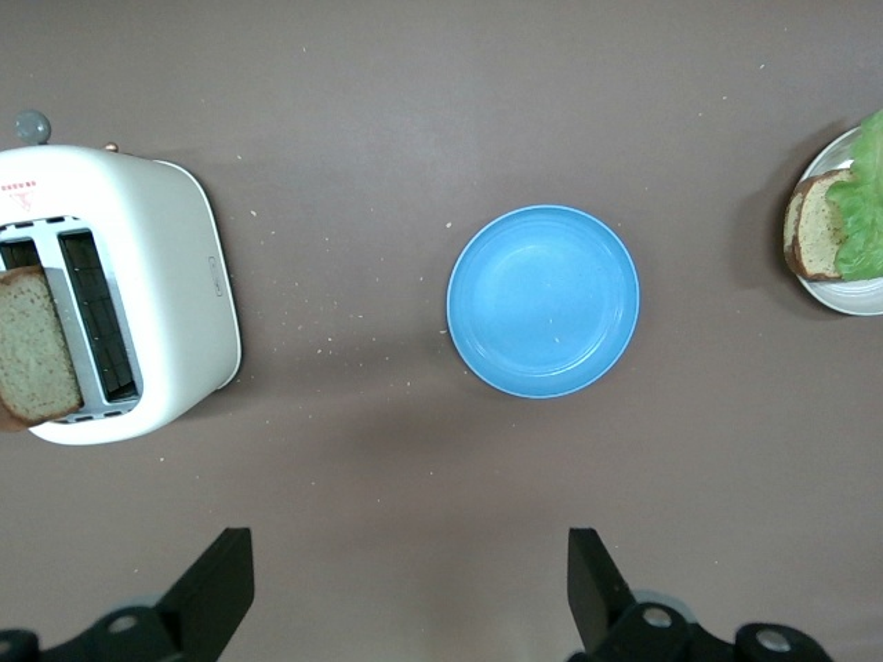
### To slide the toaster away from the centre of the photo, which side of it should I push, left or right?
(A) left
(B) right
(B) right

### A puck slides from the toaster horizontally toward the right border of the image. Will it go over the image's central vertical line?
(A) no
(B) yes
(B) yes

